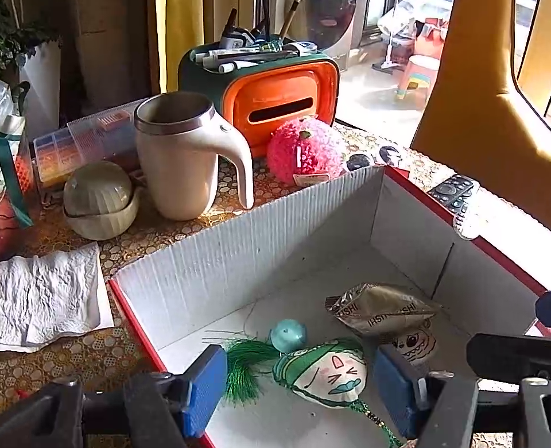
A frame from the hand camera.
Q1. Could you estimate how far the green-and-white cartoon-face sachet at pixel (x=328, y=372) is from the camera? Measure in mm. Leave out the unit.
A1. 312

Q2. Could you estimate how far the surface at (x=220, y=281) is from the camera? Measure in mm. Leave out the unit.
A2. 373

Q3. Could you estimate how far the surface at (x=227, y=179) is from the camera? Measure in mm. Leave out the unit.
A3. 574

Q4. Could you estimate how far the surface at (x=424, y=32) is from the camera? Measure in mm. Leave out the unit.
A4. 2215

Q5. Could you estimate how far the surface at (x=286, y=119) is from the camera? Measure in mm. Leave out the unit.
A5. 570

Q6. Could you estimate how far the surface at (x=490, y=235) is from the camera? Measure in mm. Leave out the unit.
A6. 504

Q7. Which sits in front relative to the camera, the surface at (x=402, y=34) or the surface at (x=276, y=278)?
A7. surface at (x=276, y=278)

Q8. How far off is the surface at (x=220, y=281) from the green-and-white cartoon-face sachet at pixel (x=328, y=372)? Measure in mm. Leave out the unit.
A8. 124

